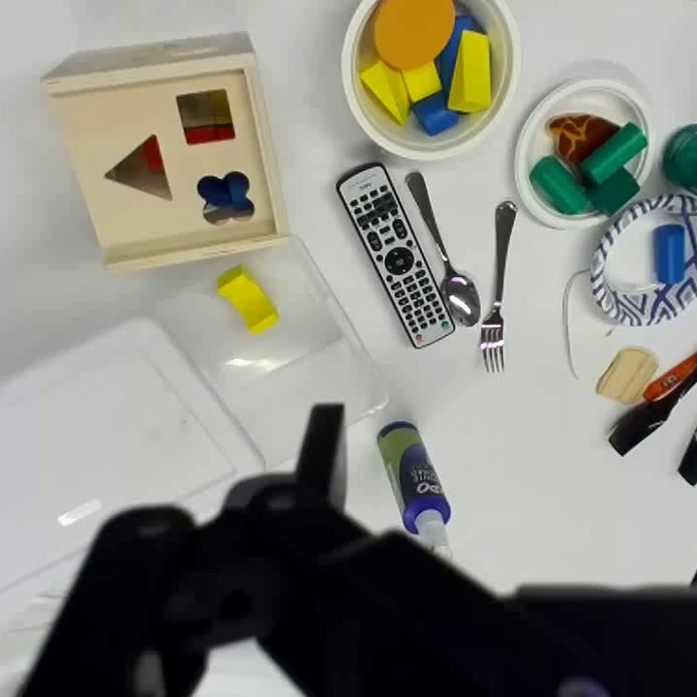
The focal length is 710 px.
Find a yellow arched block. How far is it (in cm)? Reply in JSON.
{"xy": [248, 300], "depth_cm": 68.2}
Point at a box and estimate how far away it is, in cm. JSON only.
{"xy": [328, 382], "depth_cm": 78.1}
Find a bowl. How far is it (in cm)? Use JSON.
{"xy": [424, 147], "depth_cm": 62.5}
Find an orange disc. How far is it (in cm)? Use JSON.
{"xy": [412, 30], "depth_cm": 57.9}
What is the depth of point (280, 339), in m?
0.742
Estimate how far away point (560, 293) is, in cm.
79.9
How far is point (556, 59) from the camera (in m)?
0.672
